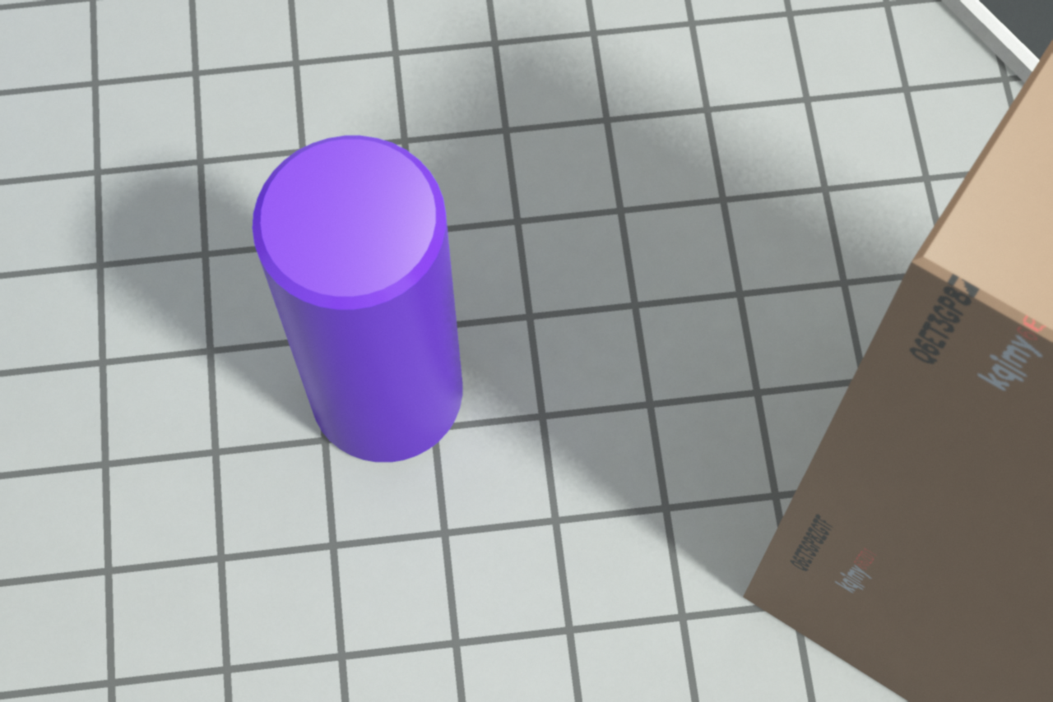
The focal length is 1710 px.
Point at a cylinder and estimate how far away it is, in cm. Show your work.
Position in the image: (364, 293)
Opposite edges: (283, 327), (451, 269)
Size in pixels = √((451 - 283)² + (327 - 269)²) = 178 px
True size ≈ 2.9 cm
Depth = focal length · true size / size in pixels = 1710 · 2.9 / 178 = 27.9 cm
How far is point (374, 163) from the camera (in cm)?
26.3
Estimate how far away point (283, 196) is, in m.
0.261
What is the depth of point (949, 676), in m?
0.283
